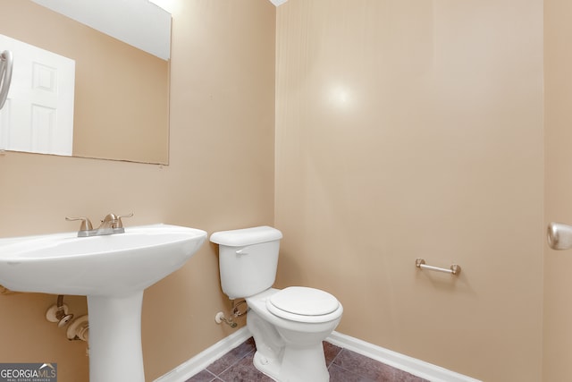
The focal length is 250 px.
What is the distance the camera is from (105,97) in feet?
3.36

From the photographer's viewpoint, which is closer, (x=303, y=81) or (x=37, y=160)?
(x=37, y=160)

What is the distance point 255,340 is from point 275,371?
8.9 inches

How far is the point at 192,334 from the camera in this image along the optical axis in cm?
132

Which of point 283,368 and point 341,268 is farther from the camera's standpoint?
point 341,268

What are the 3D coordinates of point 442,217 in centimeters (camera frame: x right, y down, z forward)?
(80, 14, 125)

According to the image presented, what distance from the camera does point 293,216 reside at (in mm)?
1778

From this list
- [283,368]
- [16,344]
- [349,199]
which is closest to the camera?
[16,344]

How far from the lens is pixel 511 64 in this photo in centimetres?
110

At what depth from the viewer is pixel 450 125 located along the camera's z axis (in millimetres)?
1233

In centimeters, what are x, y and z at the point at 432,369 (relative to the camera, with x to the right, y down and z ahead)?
(76, 93, 127)

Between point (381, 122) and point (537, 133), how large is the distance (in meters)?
0.66

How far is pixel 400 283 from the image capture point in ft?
4.47

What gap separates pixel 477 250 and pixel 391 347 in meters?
0.72

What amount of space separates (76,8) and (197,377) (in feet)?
5.77

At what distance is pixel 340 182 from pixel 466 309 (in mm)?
901

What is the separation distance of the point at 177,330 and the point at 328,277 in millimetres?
919

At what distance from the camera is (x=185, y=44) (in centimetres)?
130

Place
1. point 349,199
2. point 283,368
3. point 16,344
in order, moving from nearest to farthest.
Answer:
point 16,344
point 283,368
point 349,199

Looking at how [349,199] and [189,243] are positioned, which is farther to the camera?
[349,199]

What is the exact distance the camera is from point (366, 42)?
147 centimetres

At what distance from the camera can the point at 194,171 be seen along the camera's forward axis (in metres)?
1.34

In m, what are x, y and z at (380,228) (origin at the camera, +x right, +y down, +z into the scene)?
(0.55, 0.22, 1.42)
